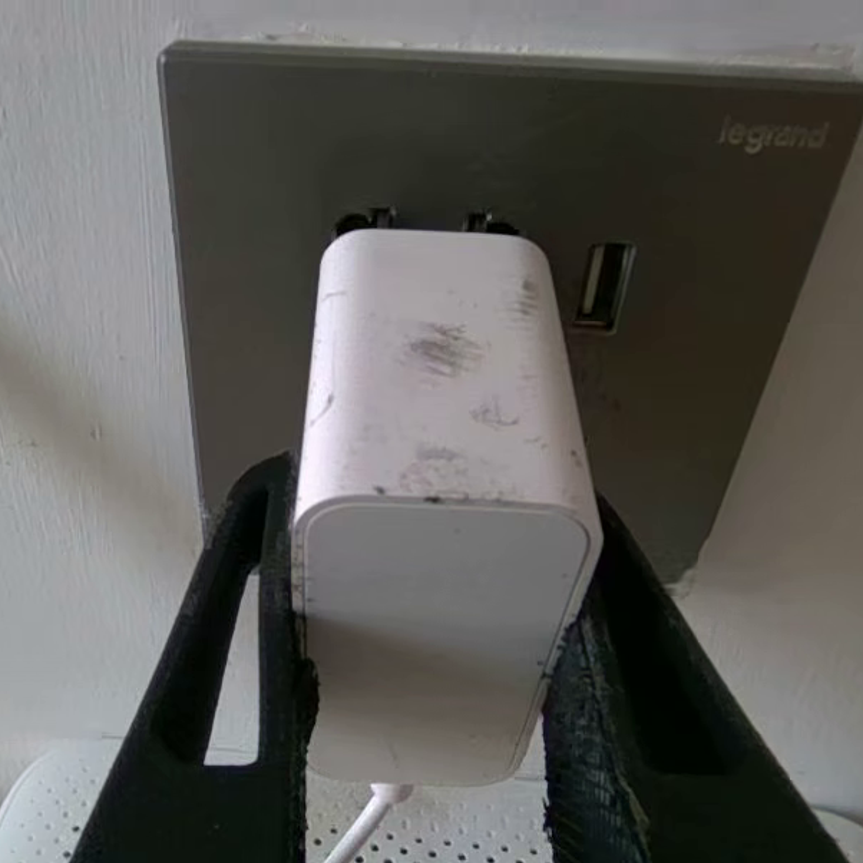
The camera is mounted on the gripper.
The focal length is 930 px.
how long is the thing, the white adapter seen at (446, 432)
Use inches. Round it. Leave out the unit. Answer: 3
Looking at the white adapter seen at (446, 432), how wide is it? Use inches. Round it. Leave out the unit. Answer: 1
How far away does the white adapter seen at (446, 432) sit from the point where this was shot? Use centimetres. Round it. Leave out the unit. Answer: 9
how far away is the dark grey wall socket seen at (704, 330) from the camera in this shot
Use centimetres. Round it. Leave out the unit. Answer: 12
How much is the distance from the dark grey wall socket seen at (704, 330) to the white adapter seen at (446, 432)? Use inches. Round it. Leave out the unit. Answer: 2
